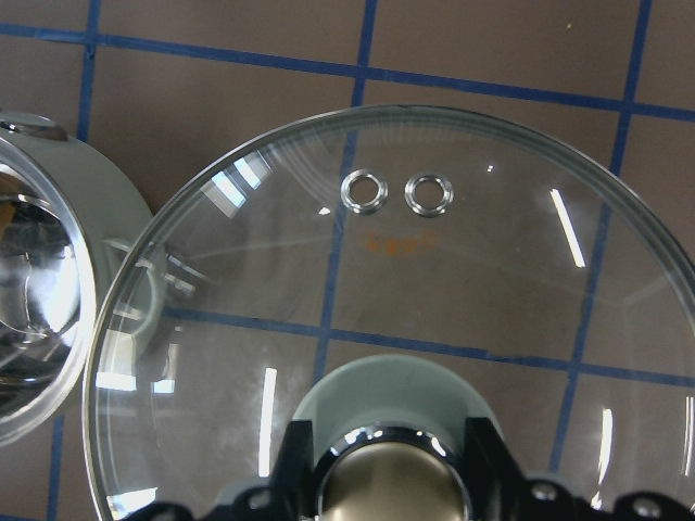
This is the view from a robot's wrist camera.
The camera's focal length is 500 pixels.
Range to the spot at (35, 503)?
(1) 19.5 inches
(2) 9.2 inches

1

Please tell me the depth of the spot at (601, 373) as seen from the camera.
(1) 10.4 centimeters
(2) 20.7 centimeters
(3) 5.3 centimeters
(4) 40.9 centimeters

4

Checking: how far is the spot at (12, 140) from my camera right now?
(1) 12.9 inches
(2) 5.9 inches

1

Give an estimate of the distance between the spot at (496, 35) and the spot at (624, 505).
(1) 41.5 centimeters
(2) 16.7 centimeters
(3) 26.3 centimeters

1

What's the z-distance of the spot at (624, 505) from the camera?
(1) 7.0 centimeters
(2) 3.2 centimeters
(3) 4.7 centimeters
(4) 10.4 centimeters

4

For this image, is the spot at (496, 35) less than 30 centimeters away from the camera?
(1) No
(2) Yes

1

